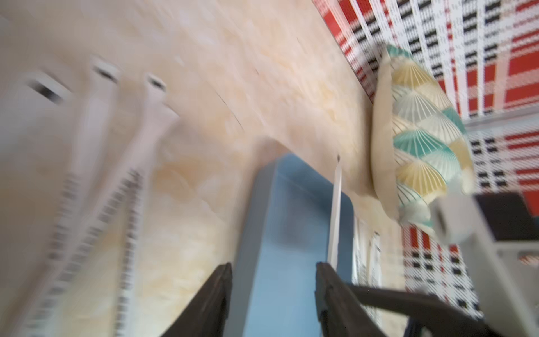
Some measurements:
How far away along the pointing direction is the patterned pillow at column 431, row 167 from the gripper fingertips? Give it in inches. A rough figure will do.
11 in
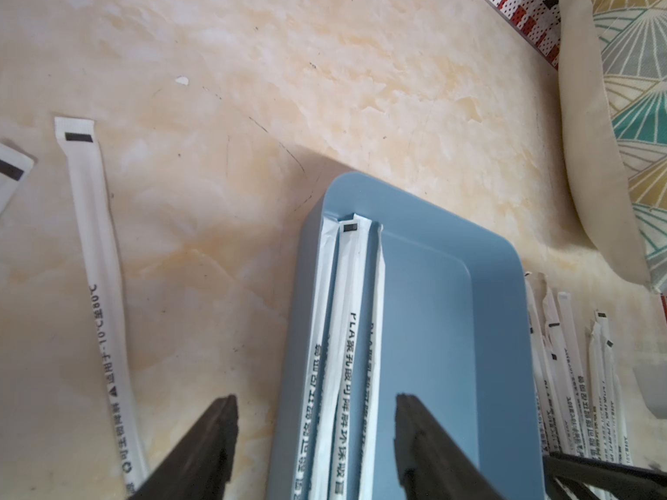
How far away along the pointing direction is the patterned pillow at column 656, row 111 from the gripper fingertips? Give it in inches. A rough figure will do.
10 in
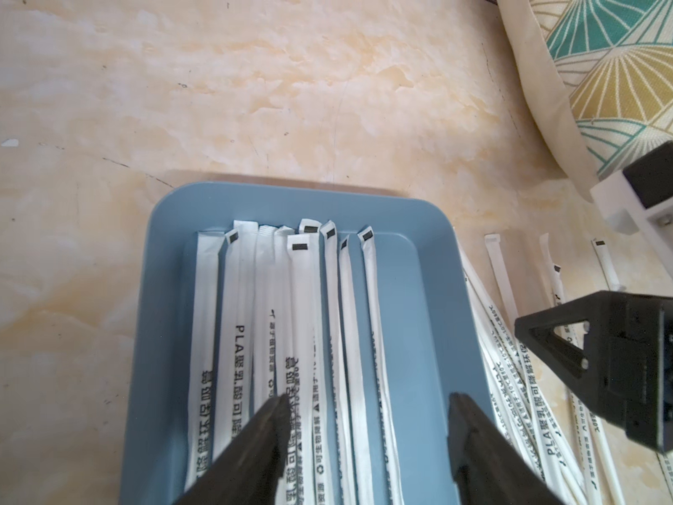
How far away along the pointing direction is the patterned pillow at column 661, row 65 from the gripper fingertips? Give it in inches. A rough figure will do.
8 in
